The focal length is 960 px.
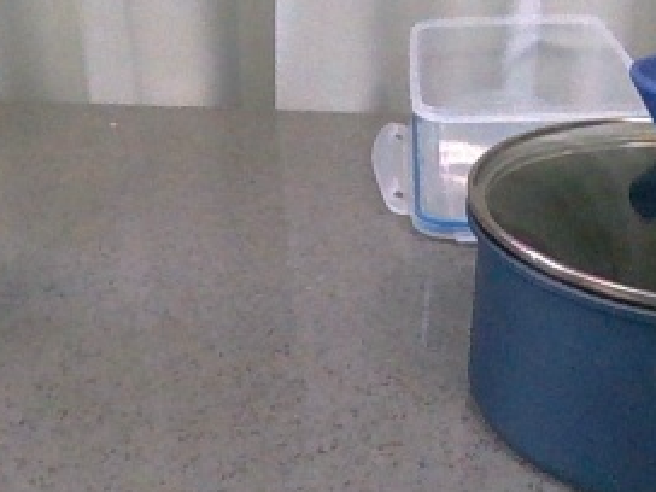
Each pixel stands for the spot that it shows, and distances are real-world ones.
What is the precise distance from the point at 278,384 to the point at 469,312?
10.4 centimetres

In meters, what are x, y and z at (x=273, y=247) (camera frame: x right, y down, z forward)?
(-0.029, 0.002, 0.521)

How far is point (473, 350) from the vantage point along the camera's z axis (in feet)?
1.21

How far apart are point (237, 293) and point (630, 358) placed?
0.748ft

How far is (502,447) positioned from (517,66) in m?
0.39

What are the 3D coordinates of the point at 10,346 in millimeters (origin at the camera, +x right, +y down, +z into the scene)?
(-142, 45, 432)

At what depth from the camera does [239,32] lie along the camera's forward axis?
738 millimetres

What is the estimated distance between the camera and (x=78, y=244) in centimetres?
53.0

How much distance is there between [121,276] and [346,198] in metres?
0.15

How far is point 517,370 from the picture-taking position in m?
0.33

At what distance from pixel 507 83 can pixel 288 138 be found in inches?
6.28

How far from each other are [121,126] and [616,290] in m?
0.49

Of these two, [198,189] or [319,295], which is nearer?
[319,295]

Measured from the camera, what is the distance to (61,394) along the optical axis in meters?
0.40

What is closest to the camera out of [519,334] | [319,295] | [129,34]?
[519,334]

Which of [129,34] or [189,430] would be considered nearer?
[189,430]

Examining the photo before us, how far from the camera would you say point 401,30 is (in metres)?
0.71

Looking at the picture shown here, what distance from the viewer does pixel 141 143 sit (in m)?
0.68

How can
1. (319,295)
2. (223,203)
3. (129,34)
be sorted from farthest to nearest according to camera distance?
(129,34), (223,203), (319,295)

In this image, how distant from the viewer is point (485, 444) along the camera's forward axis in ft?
1.17

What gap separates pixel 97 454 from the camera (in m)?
0.36

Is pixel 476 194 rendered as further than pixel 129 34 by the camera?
No

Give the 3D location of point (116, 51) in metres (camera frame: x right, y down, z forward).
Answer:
(-0.157, -0.143, 0.738)
